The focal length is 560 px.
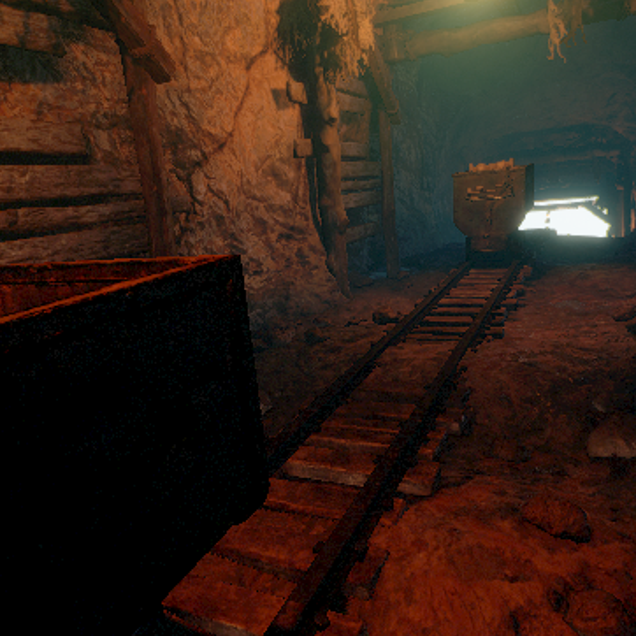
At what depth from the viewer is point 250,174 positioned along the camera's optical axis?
704cm

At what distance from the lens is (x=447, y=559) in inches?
94.1

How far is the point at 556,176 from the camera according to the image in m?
19.4

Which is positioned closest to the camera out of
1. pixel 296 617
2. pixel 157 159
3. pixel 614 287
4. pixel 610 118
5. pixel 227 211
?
pixel 296 617

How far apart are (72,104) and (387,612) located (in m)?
4.30

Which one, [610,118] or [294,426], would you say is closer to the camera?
[294,426]

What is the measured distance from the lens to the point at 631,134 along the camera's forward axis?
15174 mm

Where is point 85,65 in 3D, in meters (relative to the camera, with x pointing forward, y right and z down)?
(4.64, -1.92, -2.06)

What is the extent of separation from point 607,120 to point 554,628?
16.3 meters

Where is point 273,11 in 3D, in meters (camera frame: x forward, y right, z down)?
(7.23, -0.58, -3.85)

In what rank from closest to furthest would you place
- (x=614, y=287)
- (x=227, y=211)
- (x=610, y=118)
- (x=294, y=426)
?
(x=294, y=426) < (x=227, y=211) < (x=614, y=287) < (x=610, y=118)

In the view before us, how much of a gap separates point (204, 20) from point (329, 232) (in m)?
3.07

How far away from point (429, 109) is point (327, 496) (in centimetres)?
1366

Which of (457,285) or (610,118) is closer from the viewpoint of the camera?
(457,285)

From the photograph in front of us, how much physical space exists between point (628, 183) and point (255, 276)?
13.4 metres

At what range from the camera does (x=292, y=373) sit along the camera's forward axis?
550 cm

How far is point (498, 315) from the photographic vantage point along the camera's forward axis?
6.19 m

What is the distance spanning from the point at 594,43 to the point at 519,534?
13.5 meters

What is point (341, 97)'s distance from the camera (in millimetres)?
8781

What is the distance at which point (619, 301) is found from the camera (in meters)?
6.74

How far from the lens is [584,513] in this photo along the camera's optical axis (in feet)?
8.35

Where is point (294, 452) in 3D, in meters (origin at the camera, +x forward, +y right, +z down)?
(3.43, -0.15, 0.83)

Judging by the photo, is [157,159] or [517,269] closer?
[157,159]
